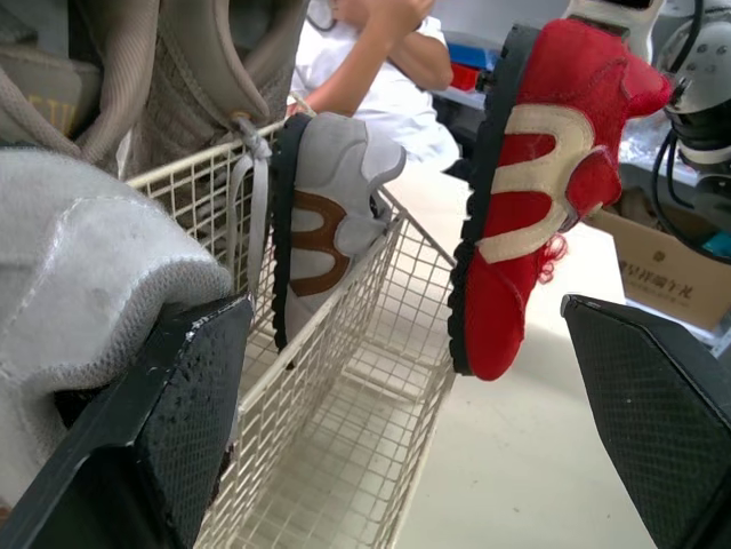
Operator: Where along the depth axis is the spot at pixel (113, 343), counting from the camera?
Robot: Roughly 2.6 inches from the viewpoint.
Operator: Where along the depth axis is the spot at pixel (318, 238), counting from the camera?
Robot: Roughly 9.0 inches from the viewpoint.
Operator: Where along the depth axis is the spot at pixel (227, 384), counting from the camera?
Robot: Roughly 3.2 inches from the viewpoint.
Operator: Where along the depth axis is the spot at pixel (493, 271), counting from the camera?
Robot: Roughly 7.6 inches from the viewpoint.
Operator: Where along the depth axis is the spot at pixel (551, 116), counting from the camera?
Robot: Roughly 6.8 inches from the viewpoint.
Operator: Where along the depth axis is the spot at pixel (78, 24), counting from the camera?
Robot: Roughly 5.2 inches from the viewpoint.
